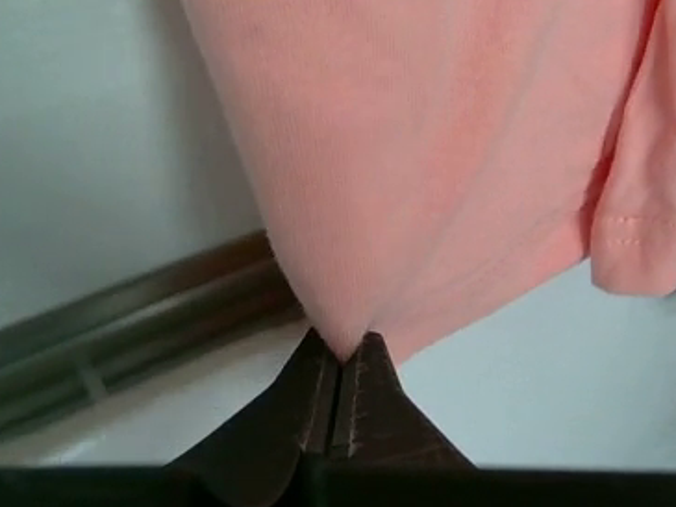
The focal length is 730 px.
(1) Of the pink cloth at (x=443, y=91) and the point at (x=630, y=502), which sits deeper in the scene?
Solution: The pink cloth at (x=443, y=91)
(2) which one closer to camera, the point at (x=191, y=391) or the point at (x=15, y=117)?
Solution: The point at (x=15, y=117)
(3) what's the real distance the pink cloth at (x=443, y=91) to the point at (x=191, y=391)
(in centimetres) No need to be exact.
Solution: 9cm
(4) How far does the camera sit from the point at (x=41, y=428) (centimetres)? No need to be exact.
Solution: 16cm
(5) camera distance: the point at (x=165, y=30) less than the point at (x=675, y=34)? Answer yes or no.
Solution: Yes
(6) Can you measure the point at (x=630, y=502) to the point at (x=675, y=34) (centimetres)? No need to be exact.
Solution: 18cm
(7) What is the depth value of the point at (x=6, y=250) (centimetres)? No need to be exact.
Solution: 12cm
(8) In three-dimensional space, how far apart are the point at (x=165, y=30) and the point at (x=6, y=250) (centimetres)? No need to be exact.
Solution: 5cm
